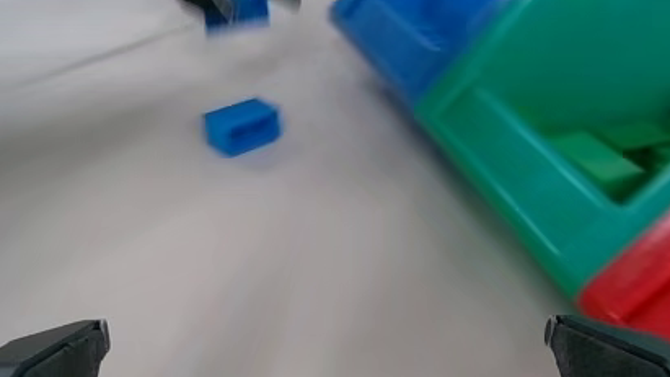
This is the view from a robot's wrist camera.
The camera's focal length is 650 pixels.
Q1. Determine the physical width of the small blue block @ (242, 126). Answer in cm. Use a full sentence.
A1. The span of the small blue block @ (242, 126) from edge to edge is 2.1 centimetres.

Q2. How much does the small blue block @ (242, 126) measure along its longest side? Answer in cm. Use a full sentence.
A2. The overall length of the small blue block @ (242, 126) works out to 3.4 centimetres.

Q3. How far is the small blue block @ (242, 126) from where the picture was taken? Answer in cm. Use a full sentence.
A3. The small blue block @ (242, 126) has a depth from the camera of 29.5 centimetres.

